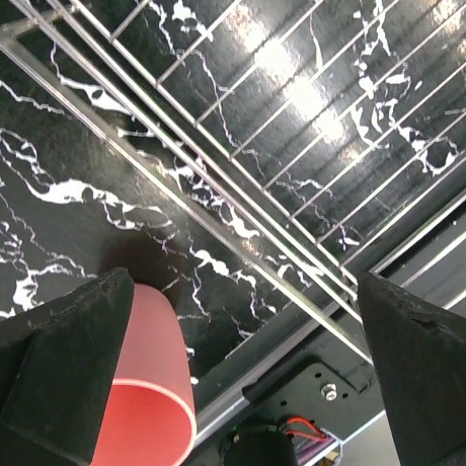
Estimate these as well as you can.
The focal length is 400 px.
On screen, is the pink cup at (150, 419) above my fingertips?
No.
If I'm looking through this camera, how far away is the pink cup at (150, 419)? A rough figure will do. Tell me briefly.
234 mm, roughly.
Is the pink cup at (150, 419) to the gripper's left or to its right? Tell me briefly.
The pink cup at (150, 419)? left.
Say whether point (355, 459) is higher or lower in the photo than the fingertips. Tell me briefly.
In the photo, point (355, 459) appears lower than the fingertips.
